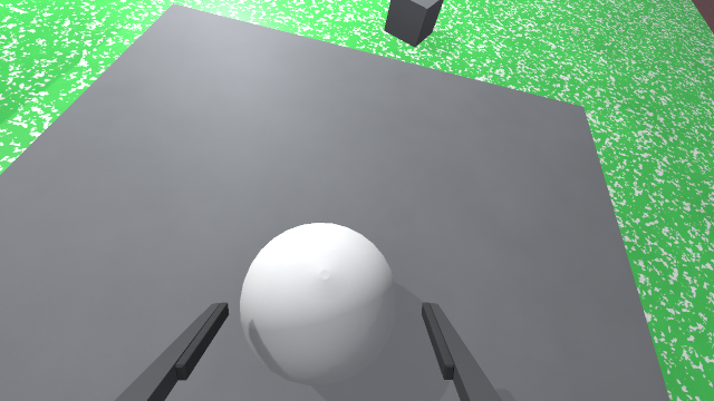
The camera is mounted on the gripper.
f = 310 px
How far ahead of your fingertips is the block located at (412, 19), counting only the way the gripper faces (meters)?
0.228
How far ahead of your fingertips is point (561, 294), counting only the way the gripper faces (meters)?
0.078
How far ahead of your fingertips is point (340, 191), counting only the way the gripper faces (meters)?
0.109
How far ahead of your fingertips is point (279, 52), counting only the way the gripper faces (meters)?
0.202
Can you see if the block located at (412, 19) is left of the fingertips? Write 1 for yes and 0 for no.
0
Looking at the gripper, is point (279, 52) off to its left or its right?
left
